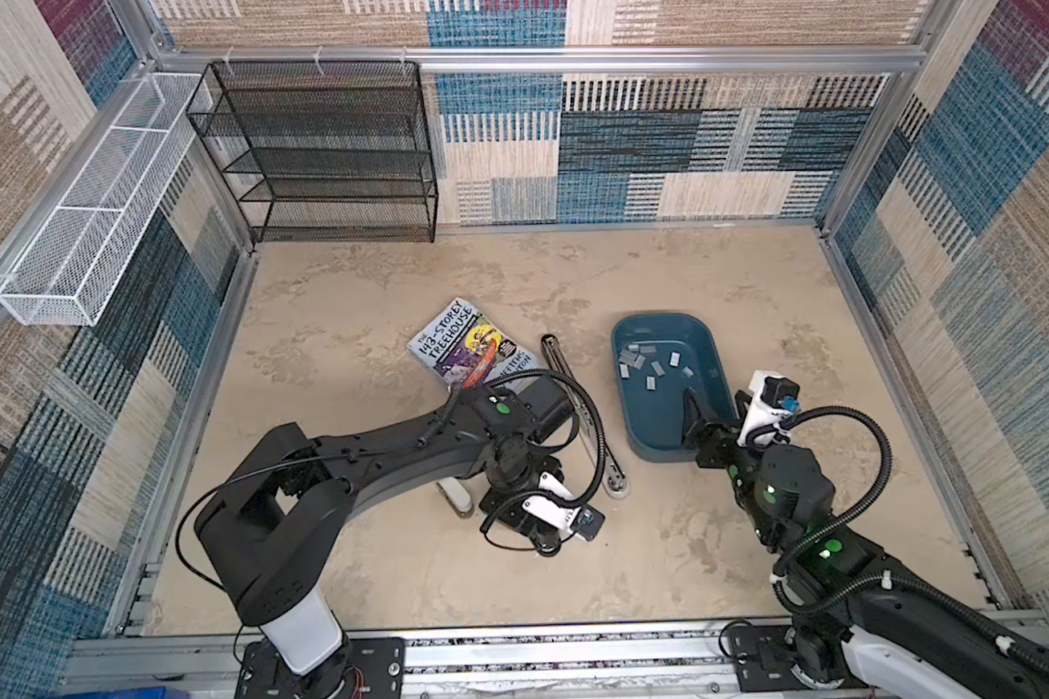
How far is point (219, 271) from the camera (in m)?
1.181
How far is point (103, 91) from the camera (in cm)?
86.1
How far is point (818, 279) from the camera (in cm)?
114.7
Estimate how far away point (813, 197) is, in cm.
122.8
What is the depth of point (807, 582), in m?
0.616
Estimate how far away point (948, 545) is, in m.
0.844
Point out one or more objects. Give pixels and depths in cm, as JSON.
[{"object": "teal plastic tray", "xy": [660, 356], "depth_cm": 102.9}, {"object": "white wire mesh basket", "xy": [59, 281], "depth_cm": 70.6}, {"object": "black wire mesh shelf", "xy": [311, 146], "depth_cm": 112.3}, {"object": "staple strips in tray", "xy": [633, 358], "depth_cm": 102.8}]
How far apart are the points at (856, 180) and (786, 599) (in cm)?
84.7
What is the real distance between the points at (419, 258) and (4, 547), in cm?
72.4
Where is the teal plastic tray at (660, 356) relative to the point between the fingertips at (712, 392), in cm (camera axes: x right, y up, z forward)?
-2.1, 2.6, 20.5
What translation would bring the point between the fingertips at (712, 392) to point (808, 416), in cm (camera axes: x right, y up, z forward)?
5.8, 0.0, -15.1
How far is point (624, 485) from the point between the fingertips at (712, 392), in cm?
19.2
